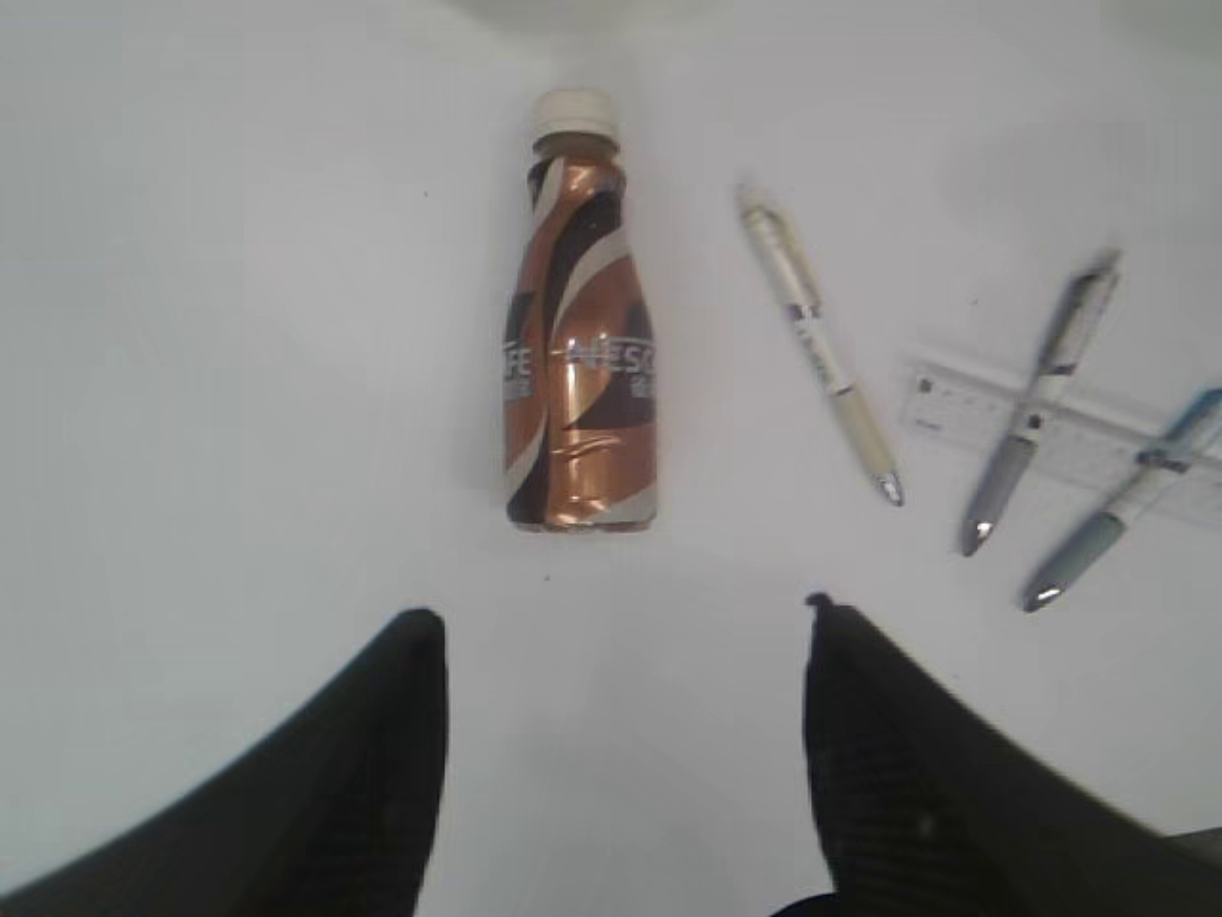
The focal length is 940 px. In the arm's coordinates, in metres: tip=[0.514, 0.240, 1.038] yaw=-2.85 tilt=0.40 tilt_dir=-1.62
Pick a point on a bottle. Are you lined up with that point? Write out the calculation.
Bottle: pixel (579, 333)
Where the gripper would land: (537, 524)
Gap right in the picture ≈ 0.014 m
Gap up in the picture ≈ 0.068 m
Picture right, in the arm's axes = (cos(yaw), sin(yaw)) = (cos(-2.85), sin(-2.85)) = (-0.958, -0.287)
Picture up, in the arm's axes = (-sin(yaw), cos(yaw)) = (0.287, -0.958)
Move = gap right × picture right + gap up × picture up = 0.014 × (-0.958, -0.287) + 0.068 × (0.287, -0.958) = (0.006, -0.069) m
New position = tip + move = (0.514, 0.240) + (0.006, -0.069) = (0.520, 0.171) m
Distance to move = √(0.006² + (-0.069)²) = 0.069 m
Lined up (within 0.02 m)? 0.069 ≥ 0.02, so no
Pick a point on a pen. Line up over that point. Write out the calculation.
Pen: pixel (774, 239)
Where the gripper would land: (537, 524)
Gap right in the picture ≈ 0.098 m
Gap up in the picture ≈ 0.112 m
Picture right, in the arm's axes = (cos(yaw), sin(yaw)) = (cos(-2.85), sin(-2.85)) = (-0.958, -0.287)
Picture up, in the arm's axes = (-sin(yaw), cos(yaw)) = (0.287, -0.958)
Move = gap right × picture right + gap up × picture up = 0.098 × (-0.958, -0.287) + 0.112 × (0.287, -0.958) = (-0.062, -0.135) m
New position = tip + move = (0.514, 0.240) + (-0.062, -0.135) = (0.452, 0.105) m
Distance to move = √((-0.062)² + (-0.135)²) = 0.149 m
Lined up before the move (within 0.02 m)? 0.149 ≥ 0.02, so no
